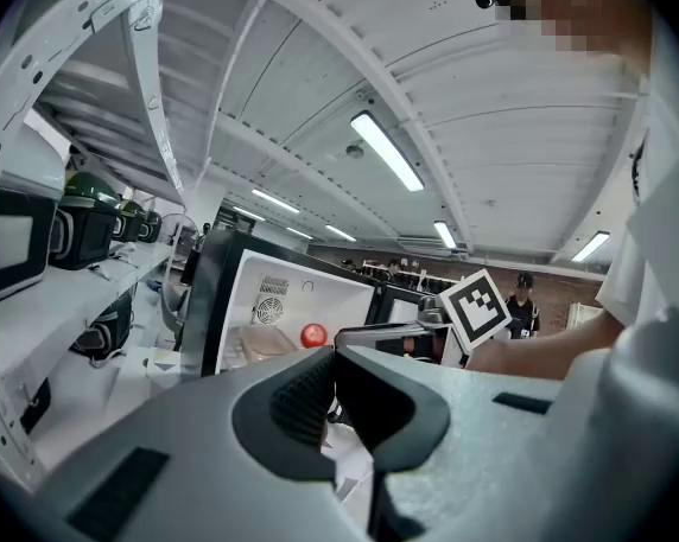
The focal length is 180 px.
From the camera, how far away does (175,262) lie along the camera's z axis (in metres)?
2.920

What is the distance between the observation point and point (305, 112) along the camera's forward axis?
1581 mm

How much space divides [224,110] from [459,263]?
18.154 feet

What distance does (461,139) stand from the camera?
4.501 ft

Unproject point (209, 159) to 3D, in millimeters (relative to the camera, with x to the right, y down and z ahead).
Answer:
(-1308, -1121, 1360)

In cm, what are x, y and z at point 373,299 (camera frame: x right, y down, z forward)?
(9.8, 8.3, 51.4)

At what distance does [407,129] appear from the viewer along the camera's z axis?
131.5cm

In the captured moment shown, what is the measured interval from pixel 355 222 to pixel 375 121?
3289mm

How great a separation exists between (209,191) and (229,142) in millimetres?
1929

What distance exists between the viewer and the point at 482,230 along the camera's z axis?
3.028 metres

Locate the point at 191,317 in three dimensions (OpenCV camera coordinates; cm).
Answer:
(-34.2, 11.3, 33.9)

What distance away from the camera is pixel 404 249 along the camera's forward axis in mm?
4770

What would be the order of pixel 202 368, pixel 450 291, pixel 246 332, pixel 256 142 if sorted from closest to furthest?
pixel 450 291 < pixel 202 368 < pixel 246 332 < pixel 256 142

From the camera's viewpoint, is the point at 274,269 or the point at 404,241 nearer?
the point at 274,269

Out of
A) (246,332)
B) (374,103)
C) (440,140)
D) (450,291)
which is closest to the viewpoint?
(450,291)

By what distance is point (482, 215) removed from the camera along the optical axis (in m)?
2.548

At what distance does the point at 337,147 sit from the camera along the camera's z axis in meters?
2.114

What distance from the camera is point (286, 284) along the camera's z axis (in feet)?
1.763

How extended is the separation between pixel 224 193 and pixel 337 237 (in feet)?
10.500

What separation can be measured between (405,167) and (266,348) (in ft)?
6.549

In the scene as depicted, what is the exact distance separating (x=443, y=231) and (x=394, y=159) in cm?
191.7

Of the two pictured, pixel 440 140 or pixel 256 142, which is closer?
pixel 440 140

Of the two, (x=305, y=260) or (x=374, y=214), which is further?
(x=374, y=214)
